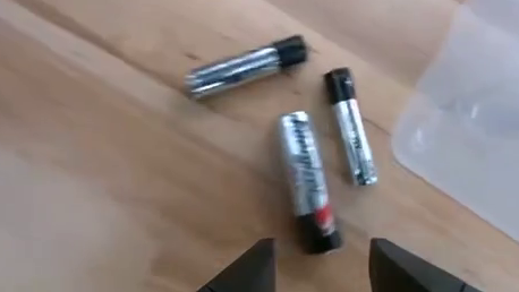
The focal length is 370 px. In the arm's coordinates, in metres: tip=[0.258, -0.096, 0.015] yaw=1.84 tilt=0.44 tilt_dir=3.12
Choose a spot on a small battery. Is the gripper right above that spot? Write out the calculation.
Small battery: pixel (321, 237)
Where the gripper would land: (314, 247)
Error right in the picture ~ 0.002 m
Error up in the picture ~ 0.004 m
Picture right, in the arm's axes = (cos(yaw), sin(yaw)) = (cos(1.84), sin(1.84)) = (-0.266, 0.964)
Picture up, in the arm's axes = (-sin(yaw), cos(yaw)) = (-0.964, -0.266)
Move = error right * picture right + error up * picture up = 0.002 * (-0.266, 0.964) + 0.004 * (-0.964, -0.266) = (-0.004, 0.001) m
Goal = tip + move = (0.258, -0.096) + (-0.004, 0.001) = (0.254, -0.095) m
Distance to move = sqrt((-0.004)**2 + 0.001**2) = 0.004 m
Lined up (within 0.02 m)? 0.004 < 0.02, so yes
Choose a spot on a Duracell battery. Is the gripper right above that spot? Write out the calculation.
Duracell battery: pixel (270, 59)
Where the gripper would land: (314, 247)
Error right in the picture ~ -0.017 m
Error up in the picture ~ 0.067 m
Picture right, in the arm's axes = (cos(yaw), sin(yaw)) = (cos(1.84), sin(1.84)) = (-0.266, 0.964)
Picture up, in the arm's axes = (-sin(yaw), cos(yaw)) = (-0.964, -0.266)
Move = error right * picture right + error up * picture up = -0.017 * (-0.266, 0.964) + 0.067 * (-0.964, -0.266) = (-0.060, -0.034) m
Goal = tip + move = (0.258, -0.096) + (-0.060, -0.034) = (0.198, -0.130) m
Distance to move = sqrt((-0.060)**2 + (-0.034)**2) = 0.069 m
Lined up (within 0.02 m)? 0.069 >= 0.02, so no
